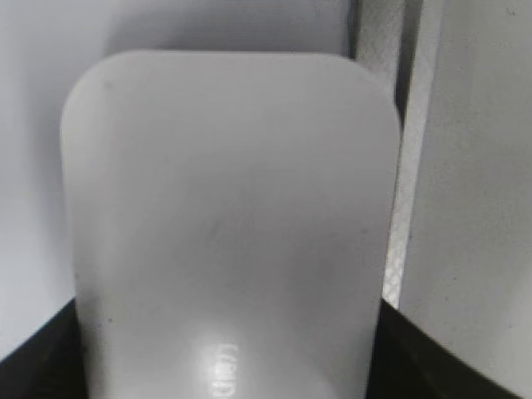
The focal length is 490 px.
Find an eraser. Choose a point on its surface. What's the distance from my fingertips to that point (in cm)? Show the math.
Where the fingertips would meet: at (224, 323), depth ≈ 12.1 cm
Eraser: at (232, 250), depth ≈ 9.1 cm
Ahead = object depth - fingertip depth = 9.1 - 12.1 = -3.0 cm
Right of the fingertips ≈ 0.2 cm
Down from the fingertips ≈ -2.0 cm
Total distance = √(ahead² + right² + down²) = √((-3.0)² + 0.2² + (-2.0)²) = 3.6 cm
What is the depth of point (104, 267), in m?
0.093
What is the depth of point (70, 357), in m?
0.094
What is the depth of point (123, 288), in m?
0.094
